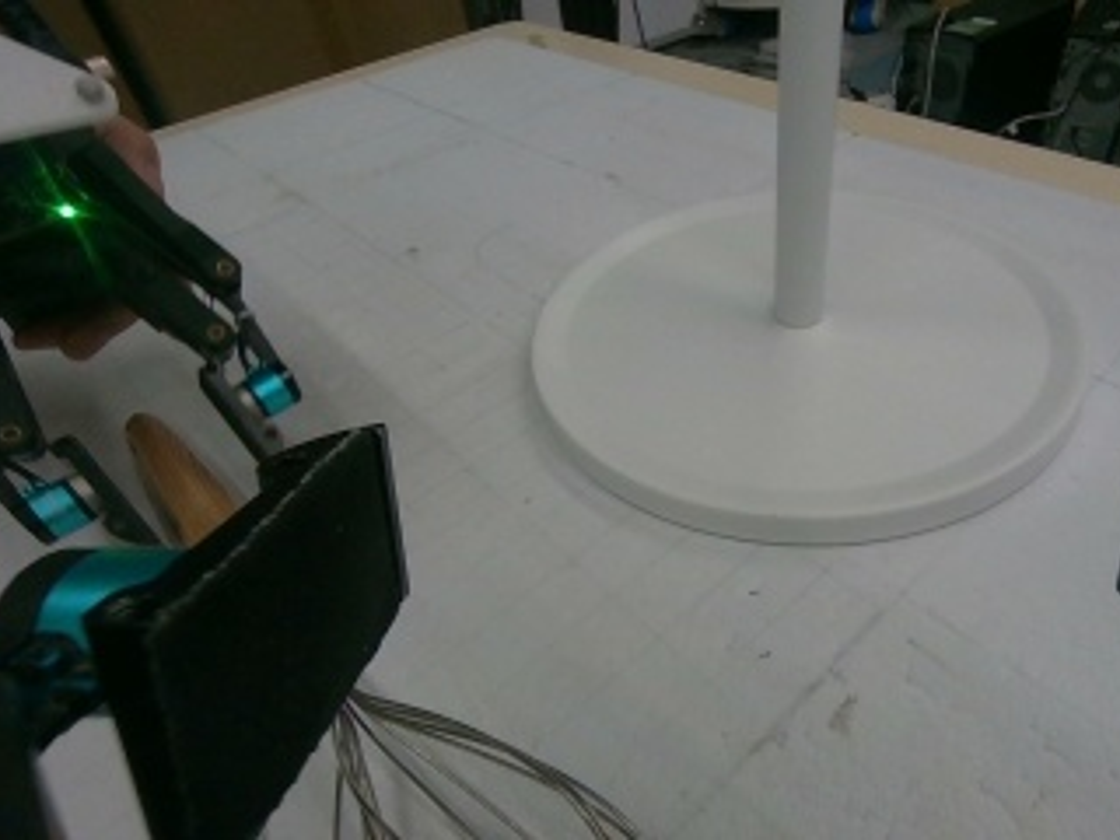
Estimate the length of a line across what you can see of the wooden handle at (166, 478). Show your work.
Actual span ≈ 1.8 cm
Edges: (148, 496), (191, 456)
Apparent span = √((191 − 148)² + (496 − 456)²) = 59 px
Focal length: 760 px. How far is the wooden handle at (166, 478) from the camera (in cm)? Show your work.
Distance = focal length × actual span / apparent span = 760 × 1.8 / 59 = 23.2 cm
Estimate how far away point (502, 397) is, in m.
0.29
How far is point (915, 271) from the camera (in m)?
0.31
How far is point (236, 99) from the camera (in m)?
1.72
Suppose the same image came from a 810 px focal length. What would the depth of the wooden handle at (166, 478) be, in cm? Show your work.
Distance = focal length × actual span / apparent span = 810 × 1.8 / 59 = 24.7 cm
